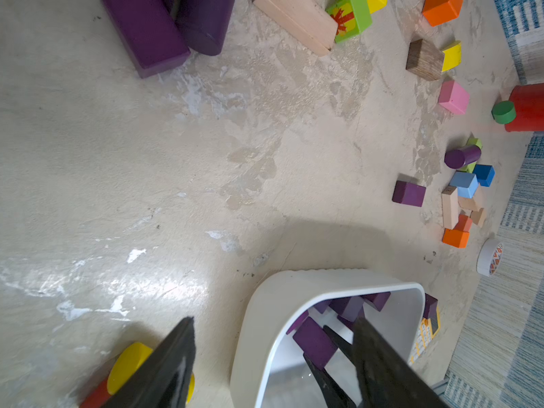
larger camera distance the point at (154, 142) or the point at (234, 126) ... The point at (234, 126).
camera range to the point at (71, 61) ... 5.0 inches.
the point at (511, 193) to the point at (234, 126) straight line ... 32.1 inches.
